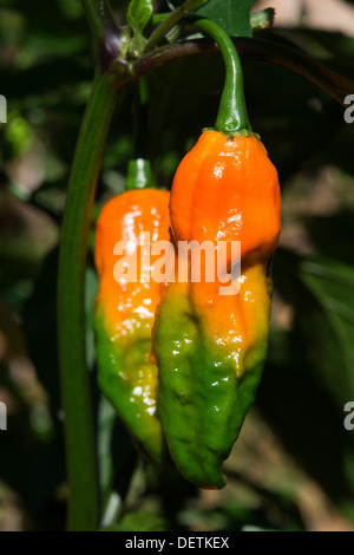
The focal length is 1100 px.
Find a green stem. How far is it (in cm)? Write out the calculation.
Pixel: (76, 308)
Edges: (72, 528), (97, 74)
Span in pixels = sqrt((97 - 72)**2 + (528 - 74)**2) = 455 px
Real span ~ 8.9 cm
Distance from the camera = focal length * real span / span in pixels = 1100 * 8.9 / 455 = 21.5 cm
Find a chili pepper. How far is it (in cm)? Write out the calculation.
Pixel: (203, 315)
Edges: (200, 485), (231, 43)
Span in pixels = sqrt((231 - 200)**2 + (485 - 43)**2) = 443 px
Real span ~ 8.0 cm
Distance from the camera = focal length * real span / span in pixels = 1100 * 8.0 / 443 = 19.9 cm
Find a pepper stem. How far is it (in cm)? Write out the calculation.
Pixel: (233, 82)
Edges: (212, 21), (240, 132)
Span in pixels = sqrt((240 - 212)**2 + (132 - 21)**2) = 114 px
Real span ~ 2.0 cm
Distance from the camera = focal length * real span / span in pixels = 1100 * 2.0 / 114 = 19.3 cm
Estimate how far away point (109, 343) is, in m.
0.21
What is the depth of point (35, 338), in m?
0.26
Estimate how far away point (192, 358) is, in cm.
20.0
